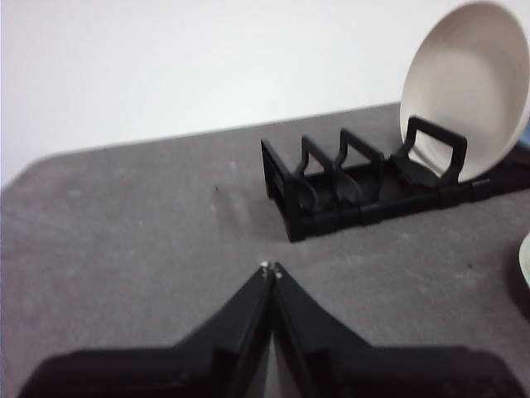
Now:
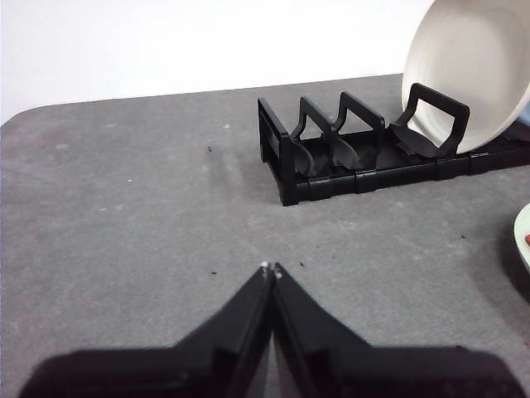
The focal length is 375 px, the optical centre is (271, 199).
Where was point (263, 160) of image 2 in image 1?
[269, 197]
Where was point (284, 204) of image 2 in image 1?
[291, 240]
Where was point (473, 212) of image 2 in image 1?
[478, 240]
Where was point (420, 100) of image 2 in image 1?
[418, 131]
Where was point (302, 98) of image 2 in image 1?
[303, 137]
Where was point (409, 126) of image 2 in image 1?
[410, 156]
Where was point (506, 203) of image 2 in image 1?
[511, 229]
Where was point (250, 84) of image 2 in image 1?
[253, 122]
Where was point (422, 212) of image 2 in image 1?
[428, 243]
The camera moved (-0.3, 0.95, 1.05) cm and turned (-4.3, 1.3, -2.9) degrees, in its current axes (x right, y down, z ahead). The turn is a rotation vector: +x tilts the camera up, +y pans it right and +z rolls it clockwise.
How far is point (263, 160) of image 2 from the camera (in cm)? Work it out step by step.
Match in image 1: (269, 197)
Lens distortion: small
Corrected for the turn = (269, 197) rotated by (4.3, -1.3, 2.9) degrees = (261, 168)
Parallax in y = 168 - 160 = 8 px, too small to triangulate
Estimated depth: about 47.3 cm
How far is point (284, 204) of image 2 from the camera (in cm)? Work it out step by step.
Match in image 1: (291, 240)
Lens distortion: small
Corrected for the turn = (291, 240) rotated by (4.3, -1.3, 2.9) degrees = (281, 212)
Parallax in y = 212 - 204 = 8 px, too small to triangulate
Estimated depth: about 38.6 cm
